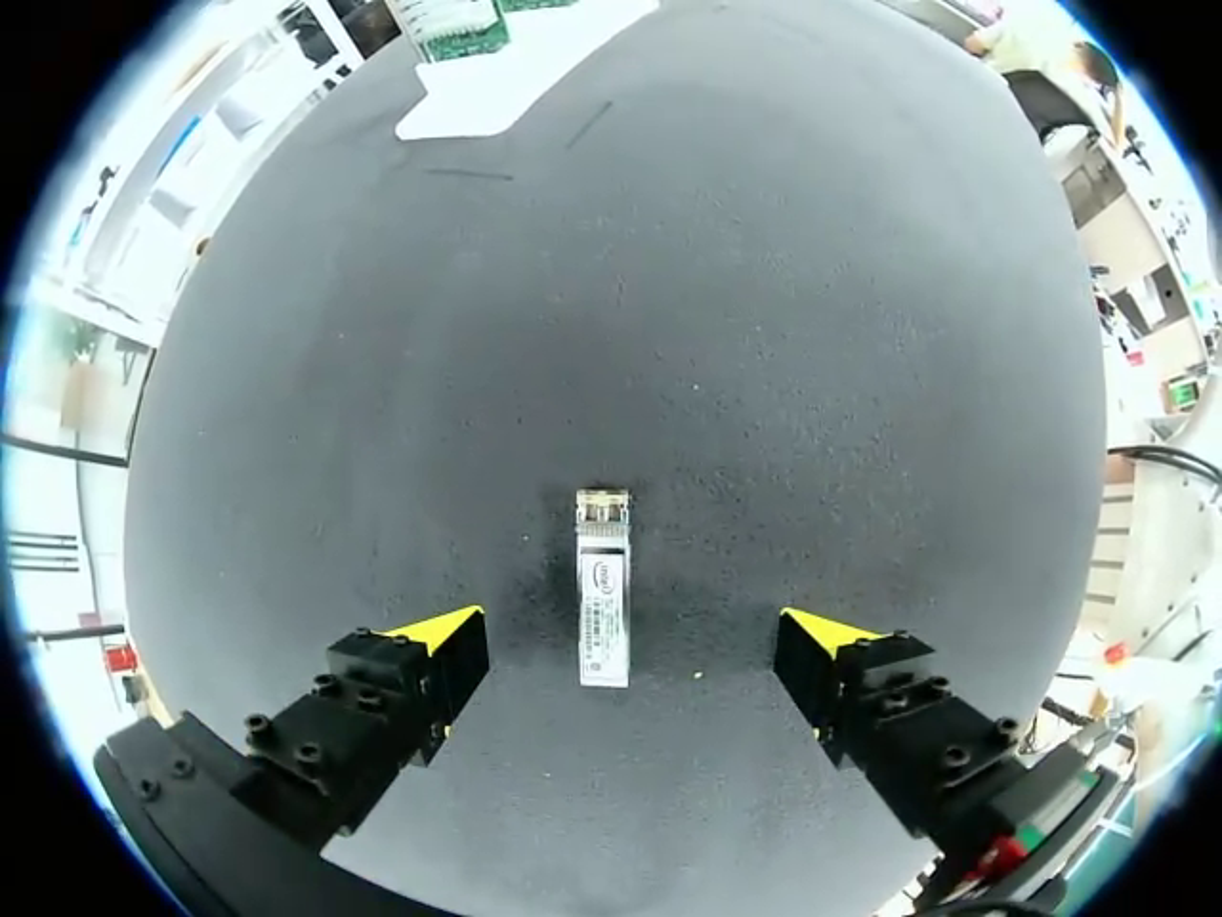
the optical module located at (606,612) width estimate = 1.4 cm
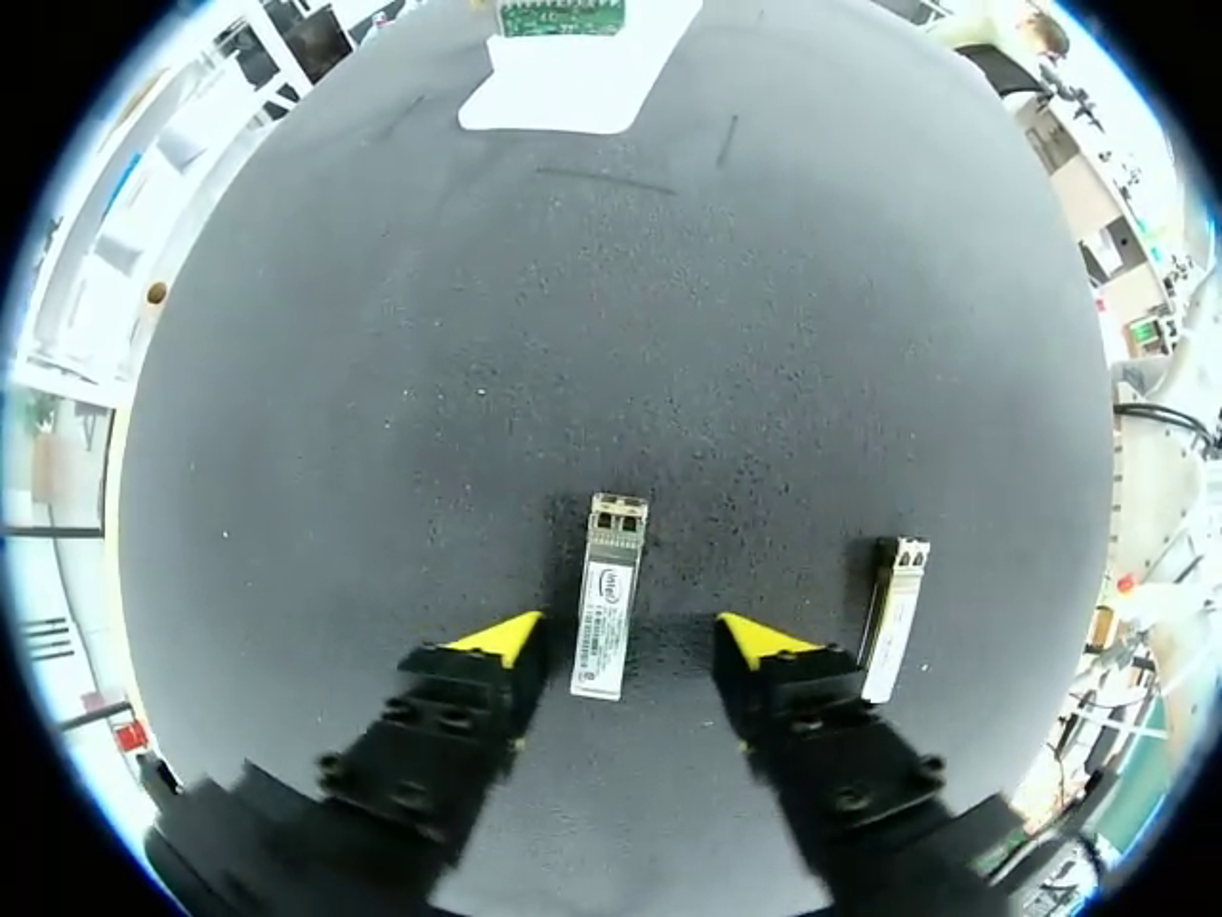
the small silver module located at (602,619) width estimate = 1.3 cm
